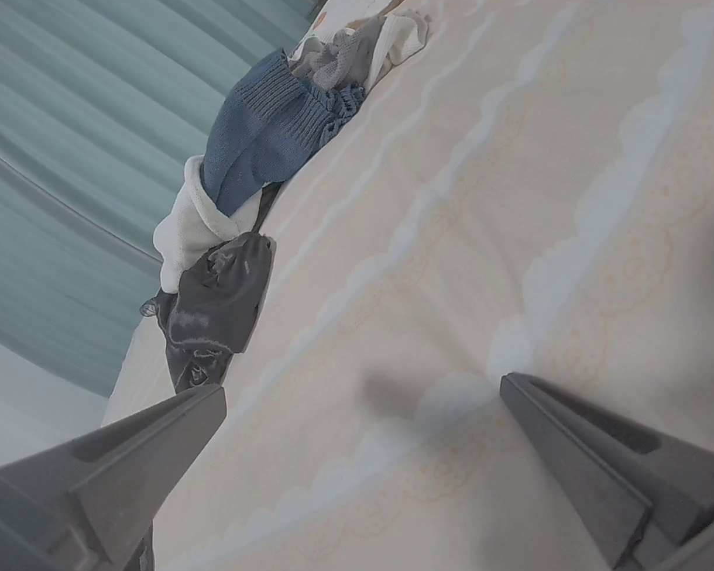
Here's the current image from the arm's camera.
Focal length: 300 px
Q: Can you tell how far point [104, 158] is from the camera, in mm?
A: I'd estimate 1192 mm.
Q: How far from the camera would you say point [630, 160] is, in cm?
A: 6.8 cm, roughly.
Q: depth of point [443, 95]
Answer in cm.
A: I'd estimate 16.7 cm.
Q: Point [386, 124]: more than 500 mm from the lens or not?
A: No.
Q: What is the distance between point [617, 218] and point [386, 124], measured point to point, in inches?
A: approx 7.4 in
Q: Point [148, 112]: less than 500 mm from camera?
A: No.
